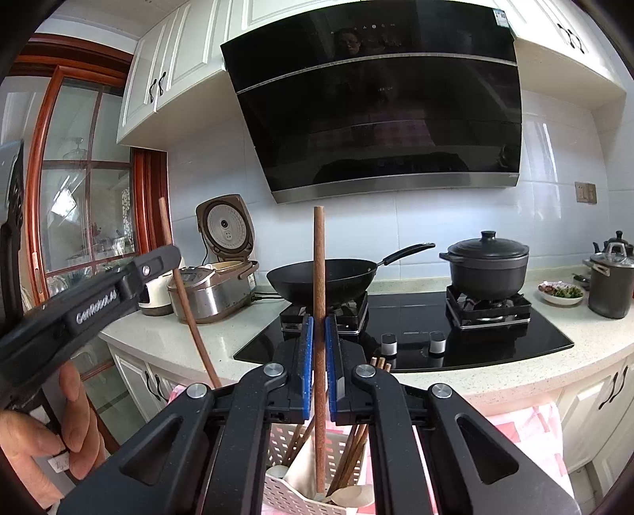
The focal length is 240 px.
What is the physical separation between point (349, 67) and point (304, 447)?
0.821 m

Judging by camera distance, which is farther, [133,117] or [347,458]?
[133,117]

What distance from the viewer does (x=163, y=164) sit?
110.8cm

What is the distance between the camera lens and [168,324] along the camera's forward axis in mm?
757

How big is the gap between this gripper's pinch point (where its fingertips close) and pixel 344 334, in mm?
477

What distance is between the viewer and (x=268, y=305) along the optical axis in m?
0.877

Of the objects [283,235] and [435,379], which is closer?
[435,379]

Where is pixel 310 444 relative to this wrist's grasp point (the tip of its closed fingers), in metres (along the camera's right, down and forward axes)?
(-0.011, 0.181, 0.105)

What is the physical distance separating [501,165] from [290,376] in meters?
0.870

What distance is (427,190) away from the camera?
2.618 feet

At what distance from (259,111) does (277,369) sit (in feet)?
2.592

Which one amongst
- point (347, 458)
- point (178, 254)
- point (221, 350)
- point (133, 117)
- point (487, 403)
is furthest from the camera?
point (133, 117)

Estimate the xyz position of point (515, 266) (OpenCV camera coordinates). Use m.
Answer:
(0.444, 0.009, 0.421)

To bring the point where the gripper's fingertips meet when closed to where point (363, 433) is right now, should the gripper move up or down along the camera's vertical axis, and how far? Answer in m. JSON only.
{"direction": "down", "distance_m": 0.145}

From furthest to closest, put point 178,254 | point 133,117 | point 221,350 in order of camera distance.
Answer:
point 133,117 → point 221,350 → point 178,254

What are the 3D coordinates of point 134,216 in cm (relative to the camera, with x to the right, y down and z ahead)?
(-100.3, -24.9, 104.7)

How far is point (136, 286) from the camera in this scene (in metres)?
0.097

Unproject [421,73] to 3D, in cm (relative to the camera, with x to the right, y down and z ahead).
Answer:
(28.5, -52.6, 48.4)

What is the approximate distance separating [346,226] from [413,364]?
60.2 centimetres

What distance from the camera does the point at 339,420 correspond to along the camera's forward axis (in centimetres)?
6.5

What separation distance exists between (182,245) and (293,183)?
777 mm

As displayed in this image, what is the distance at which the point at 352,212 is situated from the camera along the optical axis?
89.5 cm

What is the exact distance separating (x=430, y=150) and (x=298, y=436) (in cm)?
77.1

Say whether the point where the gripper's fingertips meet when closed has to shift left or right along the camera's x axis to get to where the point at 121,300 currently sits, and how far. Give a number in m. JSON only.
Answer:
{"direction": "left", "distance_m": 0.086}

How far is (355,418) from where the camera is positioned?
0.213 ft

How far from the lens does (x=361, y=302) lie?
2.131 feet

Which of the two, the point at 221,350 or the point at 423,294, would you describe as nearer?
the point at 221,350
